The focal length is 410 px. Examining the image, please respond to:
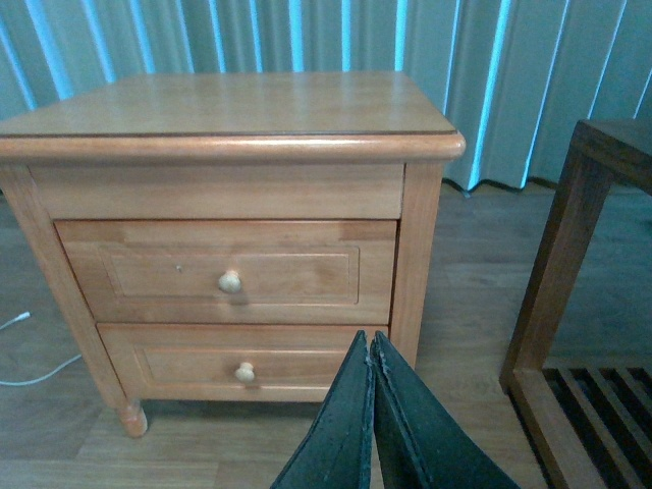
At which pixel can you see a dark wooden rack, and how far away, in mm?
(551, 296), 593 mm

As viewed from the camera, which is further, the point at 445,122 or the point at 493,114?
the point at 493,114

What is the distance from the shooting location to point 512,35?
1.099 metres

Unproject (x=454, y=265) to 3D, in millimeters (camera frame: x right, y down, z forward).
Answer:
(326, 40, 1032)

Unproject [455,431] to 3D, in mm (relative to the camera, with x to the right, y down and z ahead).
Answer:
(21, 30, 67)

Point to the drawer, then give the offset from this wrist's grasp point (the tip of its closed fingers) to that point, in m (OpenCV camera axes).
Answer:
(152, 275), offset (-0.210, 0.008, 0.368)

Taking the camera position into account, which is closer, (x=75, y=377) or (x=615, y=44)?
(x=75, y=377)

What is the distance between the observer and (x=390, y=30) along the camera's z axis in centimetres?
110.9

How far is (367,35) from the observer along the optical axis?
1122 mm

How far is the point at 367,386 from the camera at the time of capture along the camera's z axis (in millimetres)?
78

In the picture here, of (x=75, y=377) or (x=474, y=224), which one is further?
(x=474, y=224)

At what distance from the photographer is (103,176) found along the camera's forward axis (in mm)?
402

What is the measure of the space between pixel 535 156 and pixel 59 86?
146.3 cm

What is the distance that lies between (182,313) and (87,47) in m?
1.018

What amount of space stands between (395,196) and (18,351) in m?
0.855

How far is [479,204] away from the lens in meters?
1.316

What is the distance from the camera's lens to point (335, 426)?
6.7 cm

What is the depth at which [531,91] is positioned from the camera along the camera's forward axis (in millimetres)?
1154

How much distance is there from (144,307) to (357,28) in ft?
3.192
